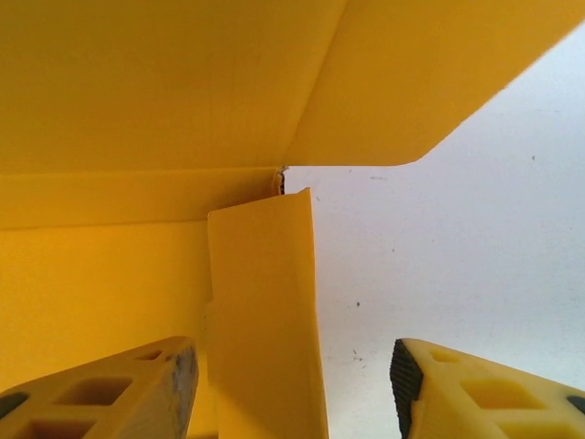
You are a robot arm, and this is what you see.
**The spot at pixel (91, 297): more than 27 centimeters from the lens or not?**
no

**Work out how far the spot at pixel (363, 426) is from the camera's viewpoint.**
15.2 centimeters

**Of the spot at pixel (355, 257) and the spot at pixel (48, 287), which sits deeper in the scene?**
the spot at pixel (355, 257)

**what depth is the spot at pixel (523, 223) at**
18.4 centimeters

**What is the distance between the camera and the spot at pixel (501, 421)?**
5.8 centimeters

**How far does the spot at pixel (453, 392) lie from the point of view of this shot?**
6.5 centimeters

